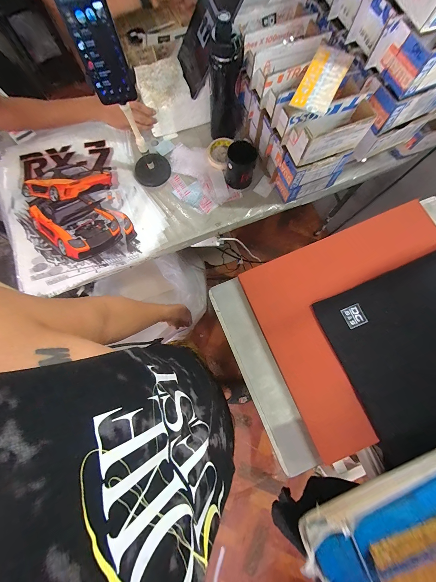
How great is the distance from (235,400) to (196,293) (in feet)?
2.107

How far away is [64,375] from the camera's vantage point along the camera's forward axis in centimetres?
18.0

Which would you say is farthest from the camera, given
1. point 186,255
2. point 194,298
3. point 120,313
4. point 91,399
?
point 186,255

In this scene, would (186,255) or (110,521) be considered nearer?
(110,521)

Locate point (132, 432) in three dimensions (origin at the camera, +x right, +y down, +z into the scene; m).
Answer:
(-0.073, 0.121, 0.201)

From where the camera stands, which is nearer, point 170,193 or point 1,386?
point 1,386

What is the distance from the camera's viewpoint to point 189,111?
719 mm

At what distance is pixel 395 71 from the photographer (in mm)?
469

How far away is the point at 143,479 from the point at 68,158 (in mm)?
893

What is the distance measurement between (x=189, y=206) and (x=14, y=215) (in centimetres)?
51.9

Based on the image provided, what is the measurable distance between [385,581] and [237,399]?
0.995m

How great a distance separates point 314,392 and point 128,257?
0.555 m

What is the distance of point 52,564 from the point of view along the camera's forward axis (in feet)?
0.418

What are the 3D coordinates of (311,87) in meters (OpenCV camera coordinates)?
(0.190, -0.414, 0.480)

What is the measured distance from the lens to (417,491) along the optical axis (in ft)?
1.071

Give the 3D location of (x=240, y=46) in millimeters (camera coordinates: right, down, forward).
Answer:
(50, -536, 518)

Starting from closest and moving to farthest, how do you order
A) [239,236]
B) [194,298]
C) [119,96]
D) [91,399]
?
1. [91,399]
2. [119,96]
3. [194,298]
4. [239,236]

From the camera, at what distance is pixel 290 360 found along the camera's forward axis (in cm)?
47.9

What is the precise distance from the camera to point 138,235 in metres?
0.675

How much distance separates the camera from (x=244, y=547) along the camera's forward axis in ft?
3.708

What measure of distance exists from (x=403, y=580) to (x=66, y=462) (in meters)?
0.435

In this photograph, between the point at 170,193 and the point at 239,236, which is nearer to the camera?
the point at 170,193

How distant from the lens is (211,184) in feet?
2.361
